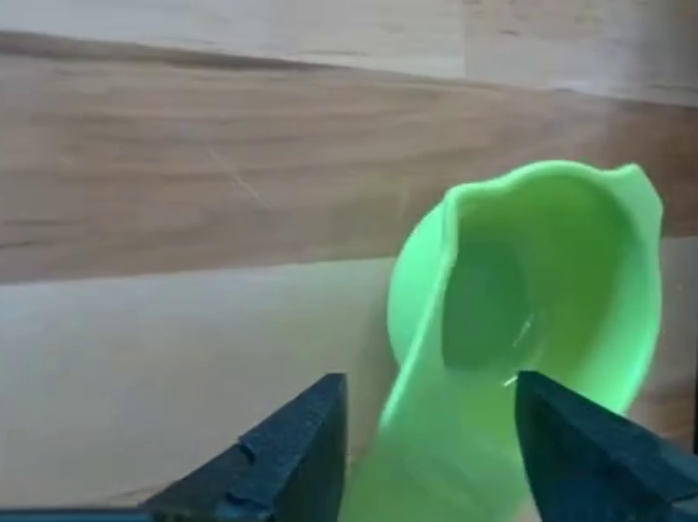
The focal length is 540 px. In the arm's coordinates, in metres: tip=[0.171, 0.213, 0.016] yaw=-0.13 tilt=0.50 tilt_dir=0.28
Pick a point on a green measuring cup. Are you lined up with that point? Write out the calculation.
Green measuring cup: at (545, 286)
Going straight down, the gripper lands at: (438, 392)
Offset right in the image: about 0.046 m
Offset up in the image: about 0.016 m
Image right, in the arm's axes = (cos(yaw), sin(yaw)) = (cos(-0.13), sin(-0.13)) = (0.992, -0.130)
Image up, in the arm's axes = (-sin(yaw), cos(yaw)) = (0.130, 0.992)
Move = offset right * image right + offset up * image up = 0.046 * (0.992, -0.130) + 0.016 * (0.130, 0.992) = (0.048, 0.010) m
Target = tip + move = (0.171, 0.213) + (0.048, 0.010) = (0.219, 0.223) m
Length of the move = sqrt(0.048^2 + 0.010^2) = 0.049 m
Lined up (within 0.02 m)? 0.049 >= 0.02, so no
